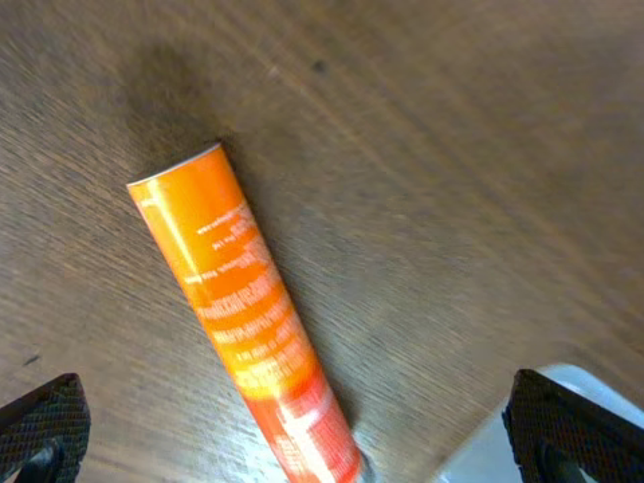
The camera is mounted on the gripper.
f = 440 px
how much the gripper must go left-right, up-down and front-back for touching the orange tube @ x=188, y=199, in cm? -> left: 2.9 cm, then up: 3.2 cm, then forward: 3.7 cm
